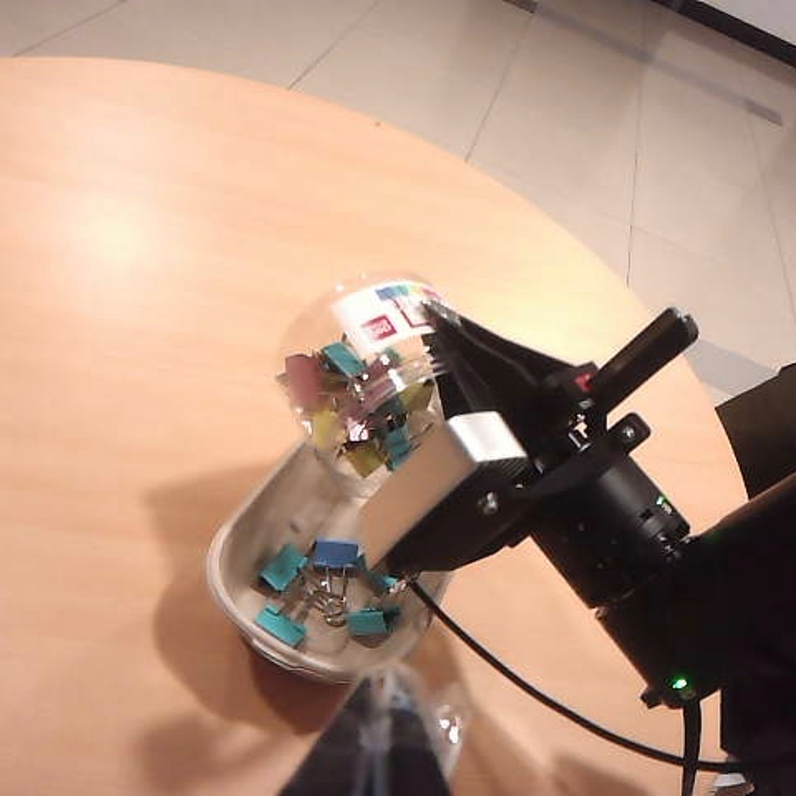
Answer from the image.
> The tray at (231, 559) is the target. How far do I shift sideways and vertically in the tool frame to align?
It's 10.4 cm to the left and 17.8 cm down in the gripper's frame.
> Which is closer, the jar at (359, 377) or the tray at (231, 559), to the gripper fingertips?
Looks like the jar.
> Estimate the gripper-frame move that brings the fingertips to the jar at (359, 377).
In gripper coordinates, the offset from the fingertips to the jar at (359, 377) is 3.4 cm to the left, 7.5 cm down and 23.5 cm forward.
